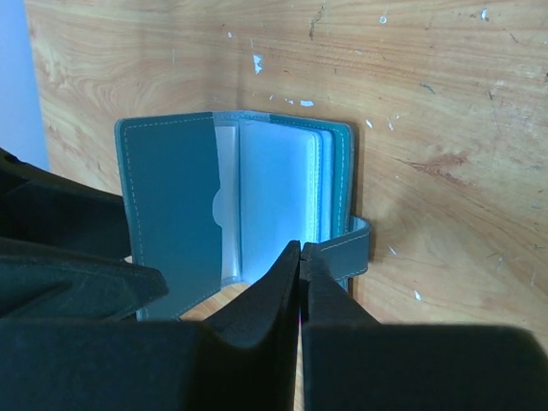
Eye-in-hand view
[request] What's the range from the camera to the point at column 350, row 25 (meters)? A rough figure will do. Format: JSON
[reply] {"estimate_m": 0.17}
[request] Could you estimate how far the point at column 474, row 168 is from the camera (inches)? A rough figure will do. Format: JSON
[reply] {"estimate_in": 5}
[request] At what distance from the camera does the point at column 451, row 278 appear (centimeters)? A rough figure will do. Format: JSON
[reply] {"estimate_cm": 15}
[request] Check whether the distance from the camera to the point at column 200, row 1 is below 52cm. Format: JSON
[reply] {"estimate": true}
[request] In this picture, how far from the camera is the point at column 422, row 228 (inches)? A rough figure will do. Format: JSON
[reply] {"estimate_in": 6}
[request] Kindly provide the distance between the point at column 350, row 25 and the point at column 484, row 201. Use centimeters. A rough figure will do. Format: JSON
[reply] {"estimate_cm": 9}
